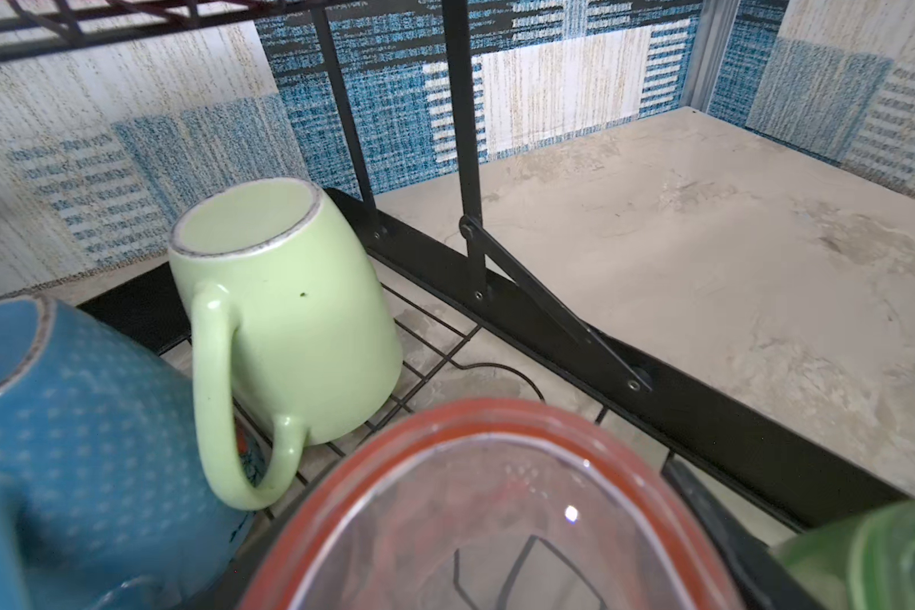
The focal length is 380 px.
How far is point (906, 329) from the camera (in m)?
0.27
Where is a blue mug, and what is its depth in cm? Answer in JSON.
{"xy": [107, 531], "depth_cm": 11.4}
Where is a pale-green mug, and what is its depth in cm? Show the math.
Position in the image: (298, 348)
Edges: (265, 179), (307, 444)
Size in pixels = √((307 - 265)² + (444 - 179)²) = 268 px
Actual size ≈ 11.4 cm
Distance from the camera = focal length × actual size / size in pixels = 380 × 11.4 / 268 = 16.2 cm
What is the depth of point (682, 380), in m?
0.17
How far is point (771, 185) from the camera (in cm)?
41.0
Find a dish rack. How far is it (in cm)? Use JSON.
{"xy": [808, 488], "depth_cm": 16.0}
